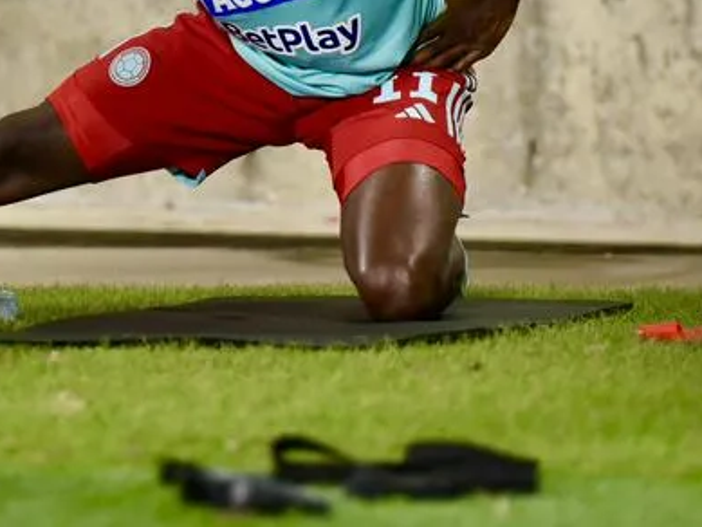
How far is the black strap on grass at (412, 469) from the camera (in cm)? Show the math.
Edge pixels: (271, 464), (540, 474)
True size: about 31.8 cm
Size in pixels = sqrt((540 - 271)^2 + (474 - 464)^2) = 269 px
Focal length: about 4900 px
Depth = focal length * true size / size in pixels = 4900 * 31.8 / 269 = 579.3 cm
